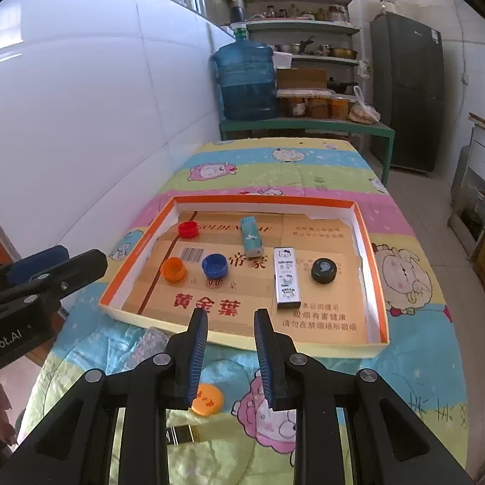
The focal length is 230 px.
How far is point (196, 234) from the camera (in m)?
0.338
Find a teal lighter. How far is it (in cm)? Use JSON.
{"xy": [252, 240], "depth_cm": 28.9}
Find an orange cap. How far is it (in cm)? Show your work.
Position in the image: (173, 270)
Endpoints: (163, 276), (183, 263)
Span in the image = sqrt((183 - 163)^2 + (276 - 263)^2) = 24 px
Physical span ≈ 3.0 cm
Depth = focal length * physical span / span in the image = 230 * 3.0 / 24 = 28.8 cm
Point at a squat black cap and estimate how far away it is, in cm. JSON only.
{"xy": [324, 270], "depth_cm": 24.4}
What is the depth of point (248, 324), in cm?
22.6
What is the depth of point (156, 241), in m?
0.333
